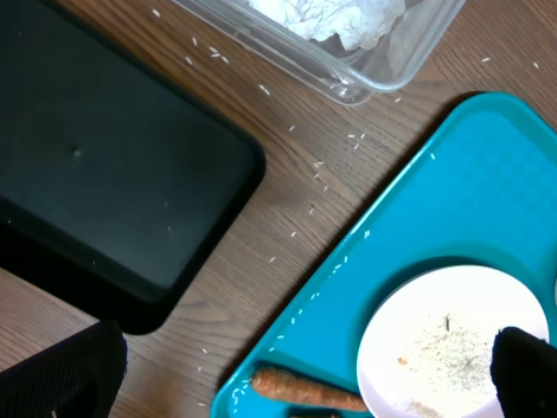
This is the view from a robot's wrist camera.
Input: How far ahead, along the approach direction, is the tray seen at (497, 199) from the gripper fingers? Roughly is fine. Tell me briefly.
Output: 25 cm from the fingertips.
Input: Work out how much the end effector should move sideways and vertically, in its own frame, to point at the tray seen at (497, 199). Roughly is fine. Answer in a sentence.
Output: Shift 17 cm to the right and 8 cm down.
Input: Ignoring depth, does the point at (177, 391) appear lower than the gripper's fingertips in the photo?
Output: Yes.
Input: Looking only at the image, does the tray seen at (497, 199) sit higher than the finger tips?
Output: Yes.
